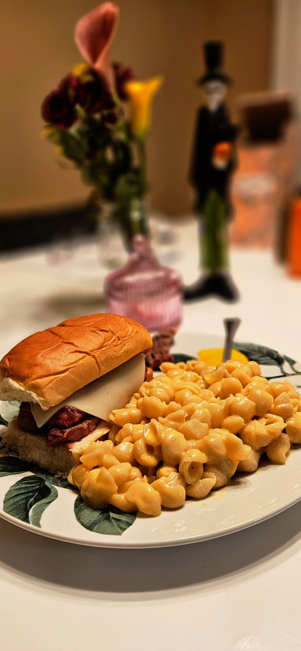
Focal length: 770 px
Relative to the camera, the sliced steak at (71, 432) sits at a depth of 55.8 cm.
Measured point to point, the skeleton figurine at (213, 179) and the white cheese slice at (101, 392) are 38.2 cm apart.
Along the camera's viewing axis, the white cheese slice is 58.0 cm out.
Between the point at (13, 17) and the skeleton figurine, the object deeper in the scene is the point at (13, 17).
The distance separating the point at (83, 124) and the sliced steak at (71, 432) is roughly 38.1 cm.
